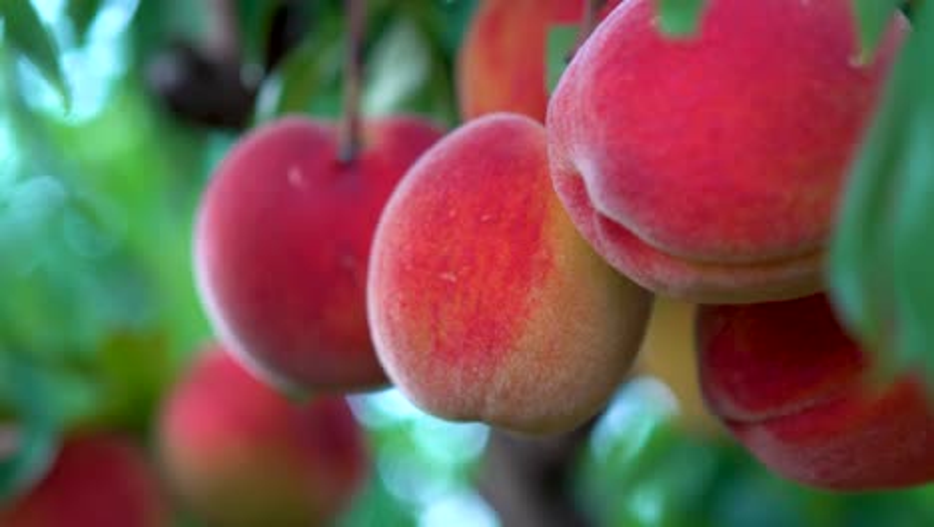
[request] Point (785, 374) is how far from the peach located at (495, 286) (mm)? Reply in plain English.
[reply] It's about 73 millimeters.
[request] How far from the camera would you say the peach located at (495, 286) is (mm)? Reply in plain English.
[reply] 611 millimeters or so.
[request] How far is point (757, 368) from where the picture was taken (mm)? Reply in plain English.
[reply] 629 millimeters from the camera.
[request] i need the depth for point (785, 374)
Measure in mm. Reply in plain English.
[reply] Maybe 626 millimeters.
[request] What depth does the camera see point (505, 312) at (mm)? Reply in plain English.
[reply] 610 millimeters, roughly.
